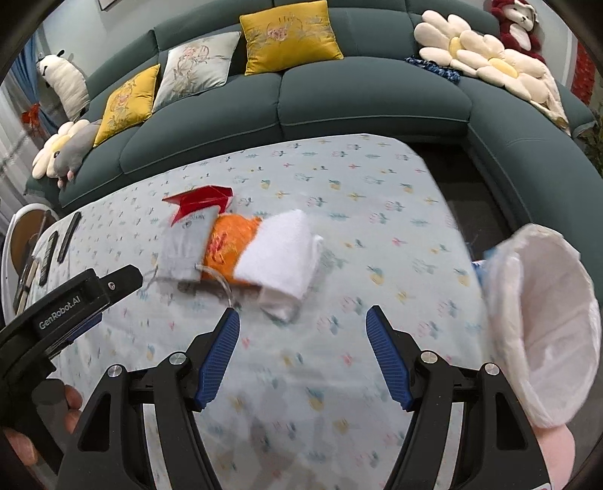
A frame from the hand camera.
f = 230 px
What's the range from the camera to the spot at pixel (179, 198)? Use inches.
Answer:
11 inches
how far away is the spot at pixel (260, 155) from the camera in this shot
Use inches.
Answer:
14 inches
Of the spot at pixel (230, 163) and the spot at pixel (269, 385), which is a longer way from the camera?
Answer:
the spot at pixel (230, 163)
